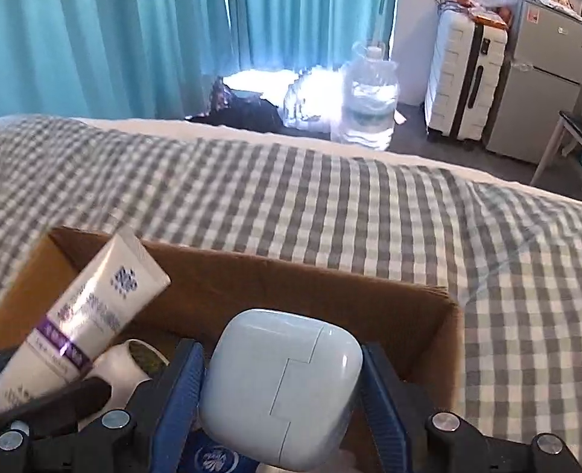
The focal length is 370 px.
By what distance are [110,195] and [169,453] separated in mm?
327

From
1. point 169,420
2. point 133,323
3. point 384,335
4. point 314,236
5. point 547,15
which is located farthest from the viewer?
point 547,15

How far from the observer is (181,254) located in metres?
0.168

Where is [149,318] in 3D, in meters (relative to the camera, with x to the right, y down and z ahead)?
(-0.096, 0.055, 0.236)

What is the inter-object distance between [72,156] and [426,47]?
192.1 centimetres

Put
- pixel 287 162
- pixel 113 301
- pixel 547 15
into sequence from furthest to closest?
pixel 547 15 → pixel 287 162 → pixel 113 301

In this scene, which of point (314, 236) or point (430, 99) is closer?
point (314, 236)

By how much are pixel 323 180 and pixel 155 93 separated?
1.375m

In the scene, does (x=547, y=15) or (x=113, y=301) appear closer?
(x=113, y=301)

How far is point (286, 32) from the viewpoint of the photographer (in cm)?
193.4

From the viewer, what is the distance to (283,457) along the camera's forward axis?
93mm

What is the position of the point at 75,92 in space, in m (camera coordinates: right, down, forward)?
(-0.659, -0.451, 0.946)

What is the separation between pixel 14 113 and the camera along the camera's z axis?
0.768 metres

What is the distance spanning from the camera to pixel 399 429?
0.076m

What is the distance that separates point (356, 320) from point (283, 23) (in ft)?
7.048

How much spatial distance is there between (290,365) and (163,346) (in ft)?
0.555

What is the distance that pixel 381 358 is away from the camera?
0.353 feet

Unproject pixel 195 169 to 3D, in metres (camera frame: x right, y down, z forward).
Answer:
(-0.098, -0.069, 0.371)

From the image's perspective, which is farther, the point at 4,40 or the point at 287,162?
the point at 4,40

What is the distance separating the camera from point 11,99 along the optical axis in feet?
2.437

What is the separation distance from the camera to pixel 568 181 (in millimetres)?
1547

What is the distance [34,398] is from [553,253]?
1.068 feet

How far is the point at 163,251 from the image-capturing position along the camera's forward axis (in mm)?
170
